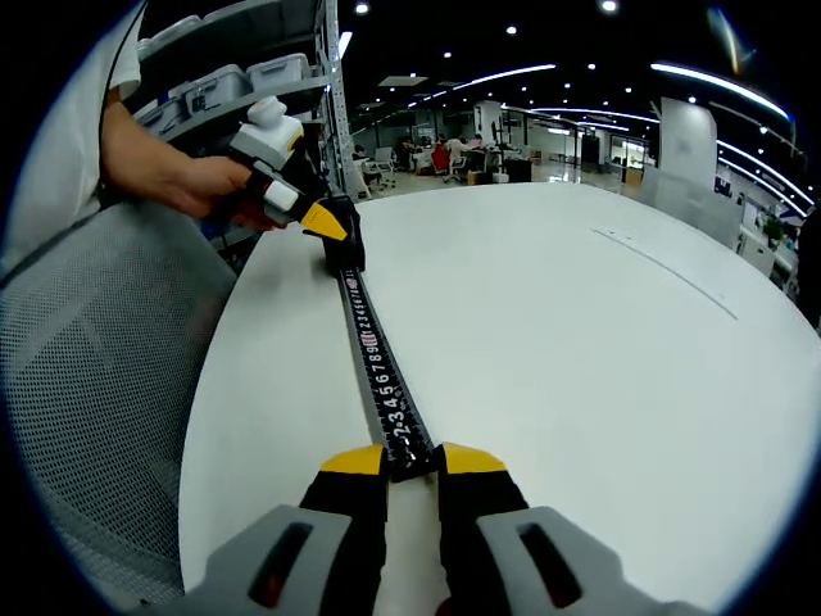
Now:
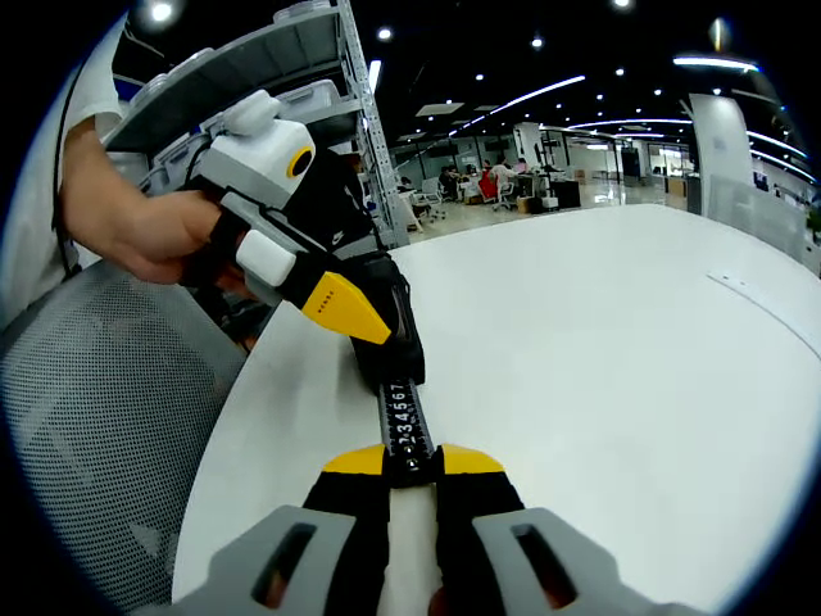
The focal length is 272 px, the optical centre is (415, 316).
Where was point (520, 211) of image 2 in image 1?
[469, 184]
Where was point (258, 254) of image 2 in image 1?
[278, 193]
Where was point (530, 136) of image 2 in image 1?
[490, 114]
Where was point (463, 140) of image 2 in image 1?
[422, 112]
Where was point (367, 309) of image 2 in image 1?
[335, 222]
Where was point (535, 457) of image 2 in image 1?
[425, 296]
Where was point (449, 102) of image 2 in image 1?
[413, 75]
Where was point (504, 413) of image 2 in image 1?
[410, 280]
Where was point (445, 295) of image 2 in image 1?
[383, 232]
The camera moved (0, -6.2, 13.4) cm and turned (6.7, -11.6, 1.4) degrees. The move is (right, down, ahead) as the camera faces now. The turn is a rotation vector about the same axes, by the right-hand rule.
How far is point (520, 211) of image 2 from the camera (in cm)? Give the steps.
In image 1: (469, 184)
Lens distortion: too large to triangulate
Depth by eye ≈ 426.7 cm
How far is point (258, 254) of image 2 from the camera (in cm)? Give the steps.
In image 1: (278, 193)
Lens distortion: too large to triangulate
Depth by eye ≈ 13.1 cm
